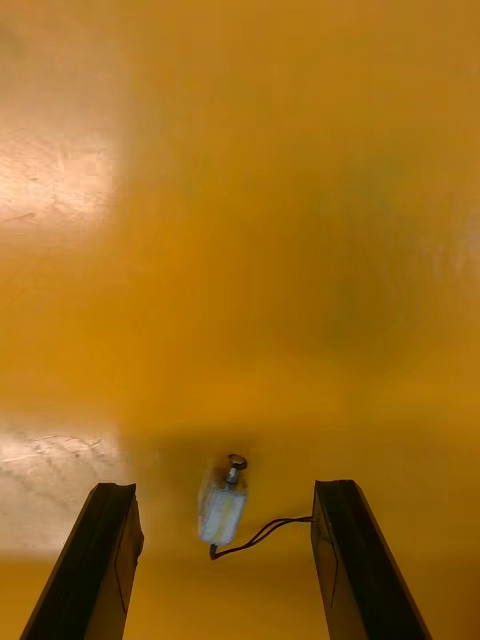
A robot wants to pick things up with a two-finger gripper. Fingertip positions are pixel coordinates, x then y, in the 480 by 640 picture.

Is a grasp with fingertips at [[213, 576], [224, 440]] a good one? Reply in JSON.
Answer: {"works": false, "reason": "slips"}

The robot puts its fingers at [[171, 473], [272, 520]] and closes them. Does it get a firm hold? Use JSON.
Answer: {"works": true}

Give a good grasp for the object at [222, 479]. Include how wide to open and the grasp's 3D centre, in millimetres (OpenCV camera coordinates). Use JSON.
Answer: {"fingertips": [[169, 494], [270, 509]], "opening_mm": 34, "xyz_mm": [-3, 64, 129]}

